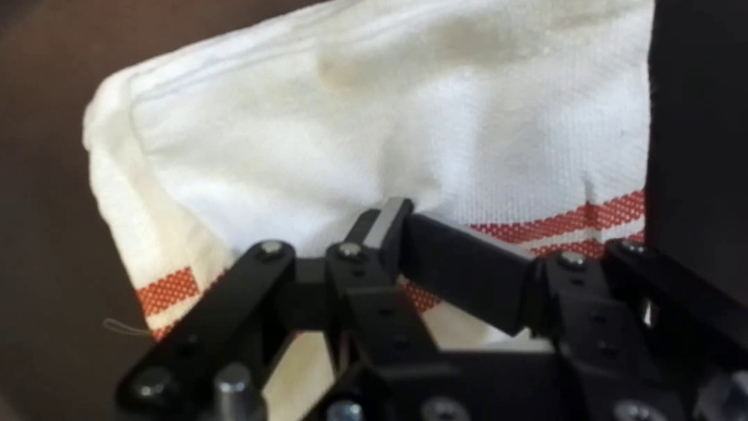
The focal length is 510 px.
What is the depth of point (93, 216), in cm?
18.3
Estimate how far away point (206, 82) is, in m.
0.154
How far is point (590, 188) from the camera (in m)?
0.146
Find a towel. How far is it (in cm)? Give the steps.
Position in the image: (416, 95)
Edges: (92, 188), (648, 82)
Apparent span = sqrt((648 - 92)**2 + (188 - 82)**2) = 566 px
True span ~ 16.8 cm
Depth = focal length * true span / apparent span = 510 * 16.8 / 566 = 15.1 cm
